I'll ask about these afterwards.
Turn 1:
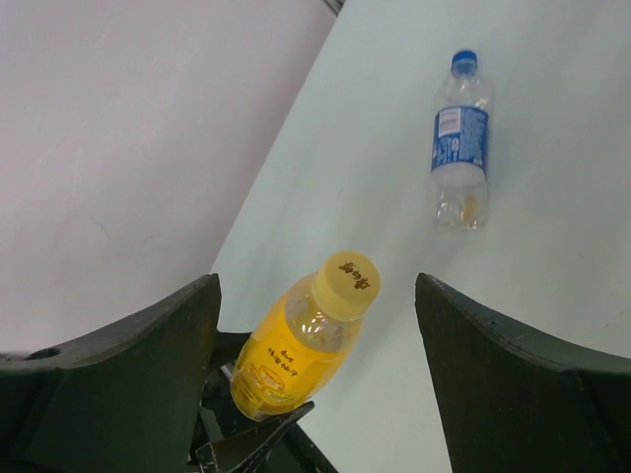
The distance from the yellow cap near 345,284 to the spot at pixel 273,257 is 0.488 m.
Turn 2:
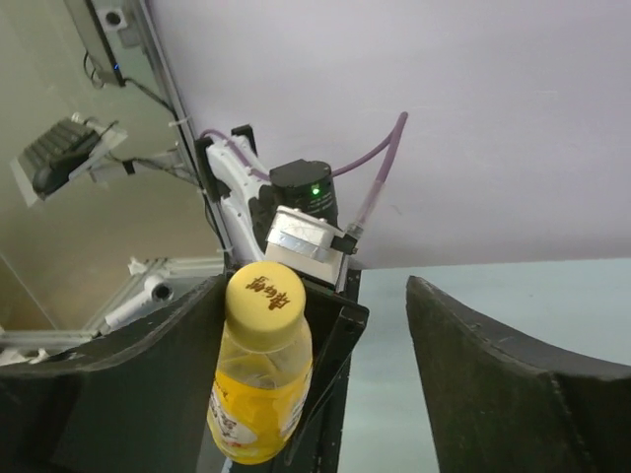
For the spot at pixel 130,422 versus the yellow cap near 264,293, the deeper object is the yellow cap near 264,293.
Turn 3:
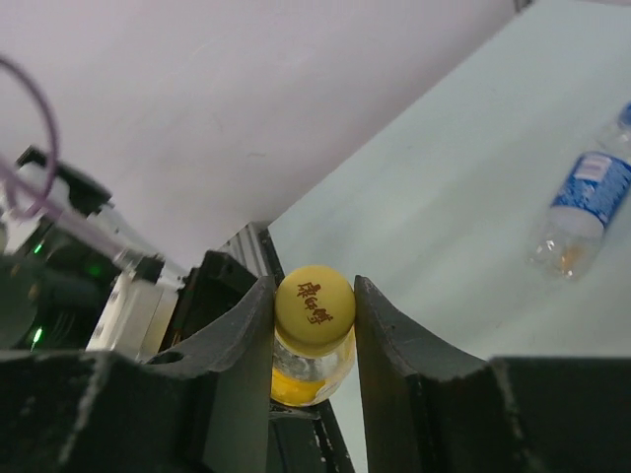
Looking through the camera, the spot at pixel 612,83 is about 0.528 m away.
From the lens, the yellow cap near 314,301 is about 0.135 m away.
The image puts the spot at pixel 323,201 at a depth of 0.779 m.
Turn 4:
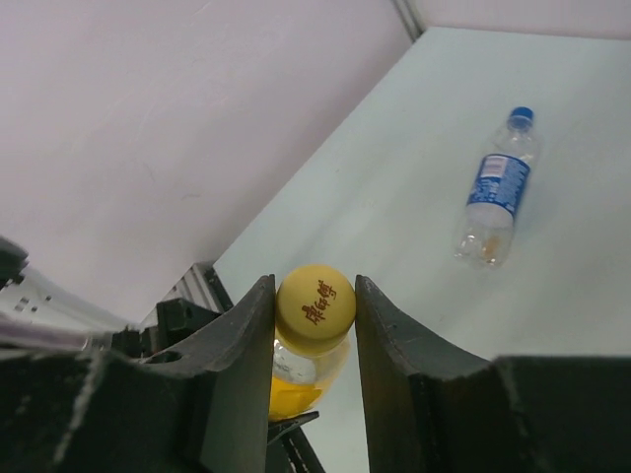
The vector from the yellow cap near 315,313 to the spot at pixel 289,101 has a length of 0.754 m.
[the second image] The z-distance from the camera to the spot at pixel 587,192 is 0.764 m.
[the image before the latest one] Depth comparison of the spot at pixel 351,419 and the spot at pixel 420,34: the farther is the spot at pixel 420,34.
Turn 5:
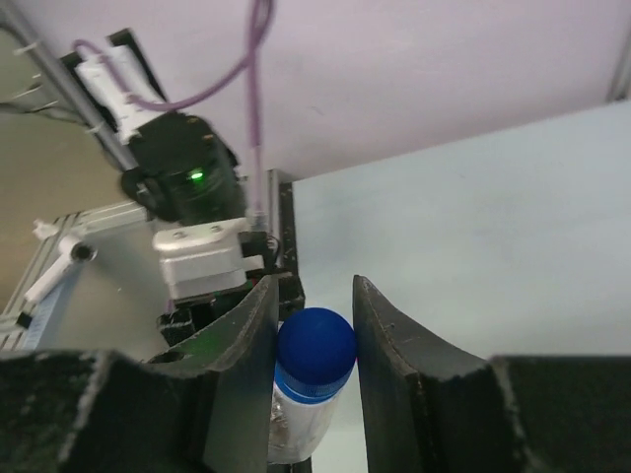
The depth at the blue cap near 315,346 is 0.132 m.
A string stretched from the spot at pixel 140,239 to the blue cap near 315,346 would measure 0.807 m.
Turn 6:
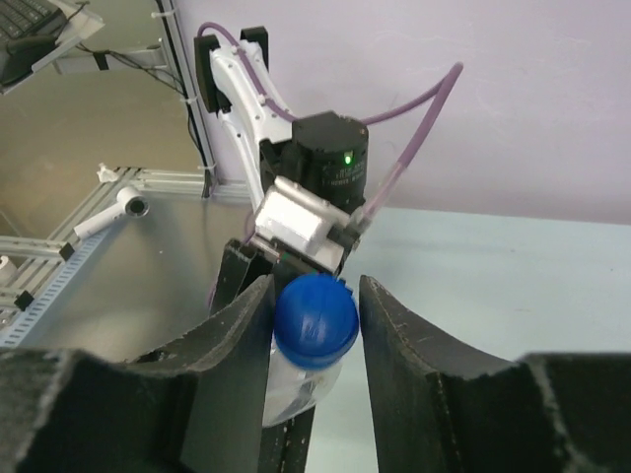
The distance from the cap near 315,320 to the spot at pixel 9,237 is 0.930 m.
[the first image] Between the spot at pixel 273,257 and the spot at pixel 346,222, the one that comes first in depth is the spot at pixel 346,222.
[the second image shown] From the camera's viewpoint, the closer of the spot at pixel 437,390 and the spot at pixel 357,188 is the spot at pixel 437,390.
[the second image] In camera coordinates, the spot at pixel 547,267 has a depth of 0.779 m.
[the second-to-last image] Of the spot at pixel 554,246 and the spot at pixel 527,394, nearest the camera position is the spot at pixel 527,394.
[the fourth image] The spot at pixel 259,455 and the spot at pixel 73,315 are 0.473 m apart.
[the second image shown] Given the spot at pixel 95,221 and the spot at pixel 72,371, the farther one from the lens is the spot at pixel 95,221.
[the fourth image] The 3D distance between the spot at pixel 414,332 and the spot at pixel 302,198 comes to 0.701 m.
